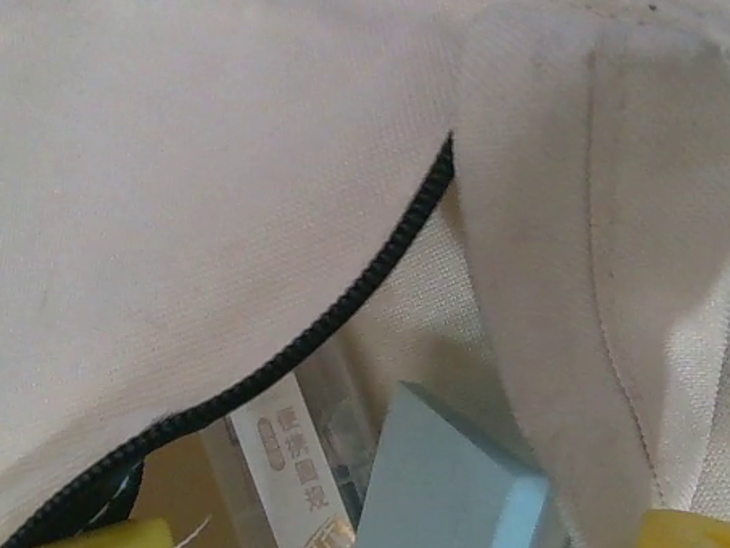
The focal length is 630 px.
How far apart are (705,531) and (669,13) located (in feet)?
0.305

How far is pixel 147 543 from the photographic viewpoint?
0.085m

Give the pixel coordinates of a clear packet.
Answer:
(303, 506)

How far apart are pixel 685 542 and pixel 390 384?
0.075 metres

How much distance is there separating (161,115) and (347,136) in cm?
4.7

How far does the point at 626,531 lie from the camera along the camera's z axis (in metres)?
0.102

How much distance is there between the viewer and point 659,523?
8.3cm

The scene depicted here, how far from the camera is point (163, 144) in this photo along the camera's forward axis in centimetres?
15.5

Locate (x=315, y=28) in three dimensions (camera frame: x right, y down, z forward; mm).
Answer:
(-12, -58, 153)

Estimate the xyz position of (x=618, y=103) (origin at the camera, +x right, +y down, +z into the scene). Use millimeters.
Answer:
(48, -32, 119)

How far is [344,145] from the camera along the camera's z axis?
0.145m

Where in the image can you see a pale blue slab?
(447,542)

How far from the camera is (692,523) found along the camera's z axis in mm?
80

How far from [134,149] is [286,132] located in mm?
40

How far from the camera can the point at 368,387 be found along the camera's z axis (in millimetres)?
147

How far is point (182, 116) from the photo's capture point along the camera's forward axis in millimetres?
155
